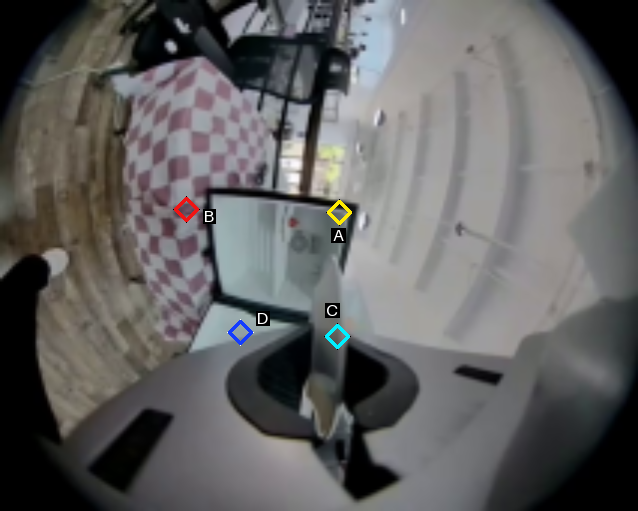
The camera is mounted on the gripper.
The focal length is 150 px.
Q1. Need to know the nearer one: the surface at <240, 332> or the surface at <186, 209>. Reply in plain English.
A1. Pretty sure it's the surface at <186, 209>.

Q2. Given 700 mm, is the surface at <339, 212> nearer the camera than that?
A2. Yes

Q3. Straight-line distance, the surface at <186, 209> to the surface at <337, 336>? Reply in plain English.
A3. Roughly 511 mm.

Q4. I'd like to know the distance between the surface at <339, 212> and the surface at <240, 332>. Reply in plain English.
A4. It's about 481 mm.

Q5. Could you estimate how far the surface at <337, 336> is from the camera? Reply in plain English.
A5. The camera is 83 mm from the surface at <337, 336>.

